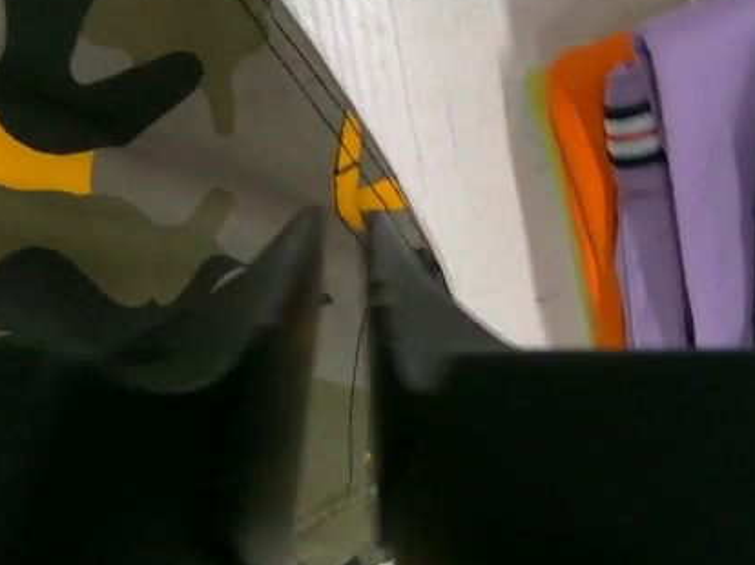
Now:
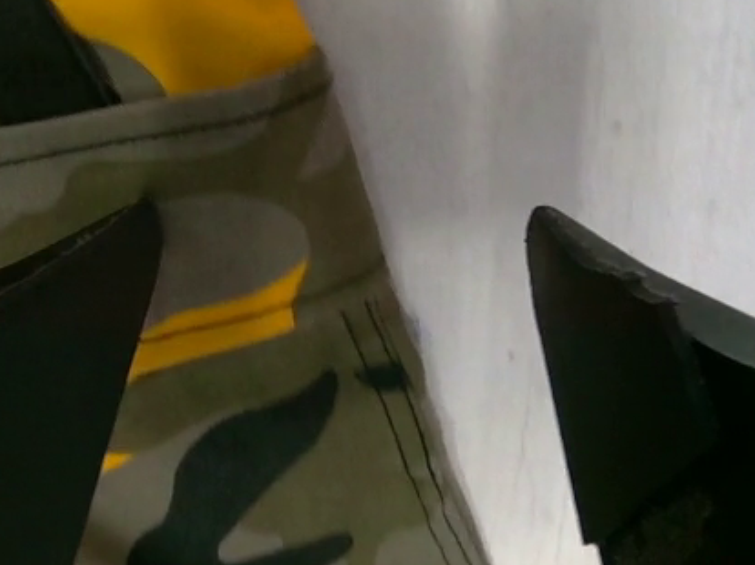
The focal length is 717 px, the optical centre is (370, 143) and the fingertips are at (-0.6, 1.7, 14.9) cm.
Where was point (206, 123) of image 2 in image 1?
out of view
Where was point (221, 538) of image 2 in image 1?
[69, 53]
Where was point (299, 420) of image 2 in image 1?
out of view
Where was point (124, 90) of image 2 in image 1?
out of view
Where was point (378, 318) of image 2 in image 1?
out of view
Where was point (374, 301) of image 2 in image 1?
out of view
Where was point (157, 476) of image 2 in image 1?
out of view
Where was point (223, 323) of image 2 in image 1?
out of view
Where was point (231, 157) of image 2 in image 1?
out of view
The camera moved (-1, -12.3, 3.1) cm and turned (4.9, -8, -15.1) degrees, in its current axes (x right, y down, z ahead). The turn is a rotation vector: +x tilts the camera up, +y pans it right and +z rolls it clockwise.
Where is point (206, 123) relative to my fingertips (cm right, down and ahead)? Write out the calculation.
Same point in image 1: out of view, so can't triangulate
Depth ≈ 14.2 cm
Right of the camera = (x - centre x) · depth / focal length = (206 - 370) · 14.2 / 717 = -3.2 cm
Down from the camera = (y - centre y) · depth / focal length = (123 - 143) · 14.2 / 717 = -0.4 cm
From the fingertips = (right, down, depth) - fingertips = (-3.2, -0.4, 14.2) - (-0.6, 1.7, 14.9) = (-2.6, -2.1, -0.7) cm
Between the fingers? no
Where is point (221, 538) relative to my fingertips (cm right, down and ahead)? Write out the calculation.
Same point in image 1: (69, 53)
Lens distortion: small
Corrected for the turn = (69, 53) rotated by (-4.9, 8, 15.1) degrees = (206, 58)
Disparity in y = 58 - 538 = -480 px
Pixels from centre = 58 - 143 = -85 px
Depth = (focal length · move down - pixels from centre · move ahead) / disparity = (717 · (-12.3) - (-85) · 3.1) / (-480) = (-8819.1 - (-263.5)) / (-480) = -8555.6 / (-480) = 17.8 cm
Right of the camera = (x - centre x) · depth / focal length = (221 - 370) · 17.8 / 717 = -3.7 cm
Down from the camera = (y - centre y) · depth / focal length = (538 - 143) · 17.8 / 717 = 9.8 cm
From the fingertips = (right, down, depth) - fingertips = (-3.7, 9.8, 17.8) - (-0.6, 1.7, 14.9) = (-3.1, 8.1, 2.9) cm
Between the fingers? no
